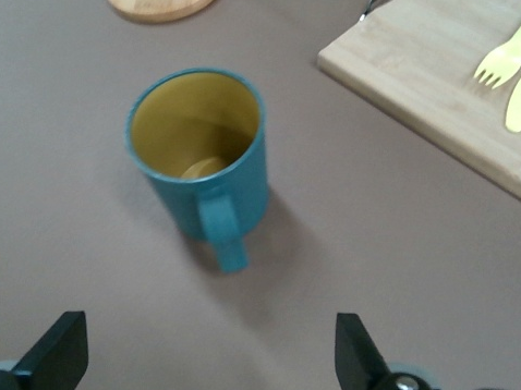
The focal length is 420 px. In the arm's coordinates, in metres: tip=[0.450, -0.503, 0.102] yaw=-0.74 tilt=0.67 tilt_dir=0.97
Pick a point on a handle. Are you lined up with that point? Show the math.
Handle: pixel (216, 210)
Going straight down, the gripper lands at: (242, 377)
Gap right in the image ≈ -0.003 m
Gap up in the image ≈ 0.070 m
Image right, in the arm's axes = (cos(yaw), sin(yaw)) = (cos(-0.74), sin(-0.74)) = (0.738, -0.674)
Image up, in the arm's axes = (-sin(yaw), cos(yaw)) = (0.674, 0.738)
Move = gap right × image right + gap up × image up = -0.003 × (0.738, -0.674) + 0.070 × (0.674, 0.738) = (0.045, 0.054) m
New position = tip + move = (0.450, -0.503) + (0.045, 0.054) = (0.495, -0.449) m
Length of the move = √(0.045² + 0.054²) = 0.070 m
Lined up (within 0.02 m)? 0.070 ≥ 0.02, so no
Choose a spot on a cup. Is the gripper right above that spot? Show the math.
Cup: pixel (194, 129)
Going straight down, the gripper lands at: (242, 377)
Gap right in the image ≈ -0.026 m
Gap up in the image ≈ 0.159 m
Image right, in the arm's axes = (cos(yaw), sin(yaw)) = (cos(-0.74), sin(-0.74)) = (0.738, -0.674)
Image up, in the arm's axes = (-sin(yaw), cos(yaw)) = (0.674, 0.738)
Move = gap right × image right + gap up × image up = -0.026 × (0.738, -0.674) + 0.159 × (0.674, 0.738) = (0.088, 0.135) m
New position = tip + move = (0.450, -0.503) + (0.088, 0.135) = (0.538, -0.368) m
Length of the move = √(0.088² + 0.135²) = 0.161 m
Lined up (within 0.02 m)? 0.161 ≥ 0.02, so no
